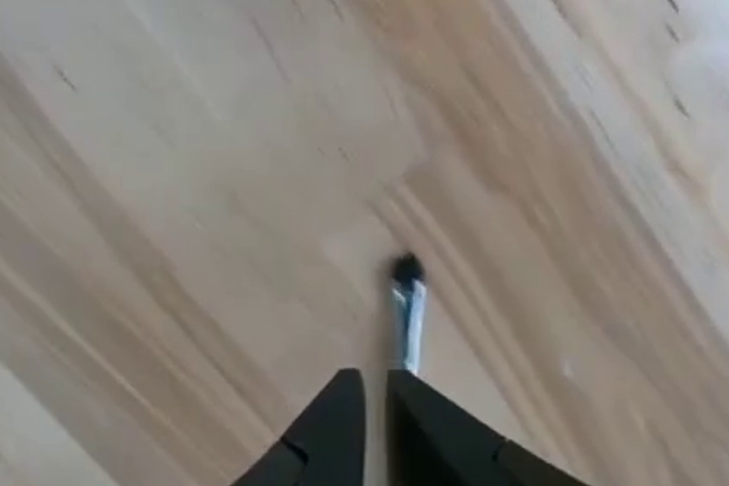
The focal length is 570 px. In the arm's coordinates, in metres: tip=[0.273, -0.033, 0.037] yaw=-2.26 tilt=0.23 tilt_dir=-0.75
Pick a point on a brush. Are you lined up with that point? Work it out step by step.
Brush: pixel (408, 311)
Going straight down, the gripper lands at: (361, 338)
Gap right in the picture ≈ 0.013 m
Gap up in the picture ≈ 0.007 m
Picture right, in the arm's axes = (cos(yaw), sin(yaw)) = (cos(-2.26), sin(-2.26)) = (-0.636, -0.772)
Picture up, in the arm's axes = (-sin(yaw), cos(yaw)) = (0.772, -0.636)
Move = gap right · picture right + gap up · picture up = 0.013 · (-0.636, -0.772) + 0.007 · (0.772, -0.636) = (-0.003, -0.014) m
Target = tip + move = (0.273, -0.033) + (-0.003, -0.014) = (0.270, -0.047) m
Length of the move = √((-0.003)² + (-0.014)²) = 0.014 m
Lined up (within 0.02 m)? 0.014 < 0.02, so yes
